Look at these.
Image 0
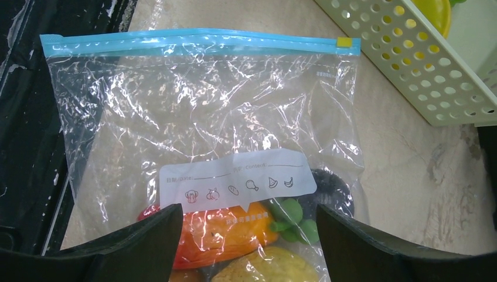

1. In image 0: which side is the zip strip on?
left
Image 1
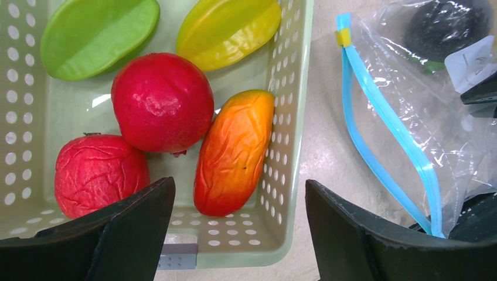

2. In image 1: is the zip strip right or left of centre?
right
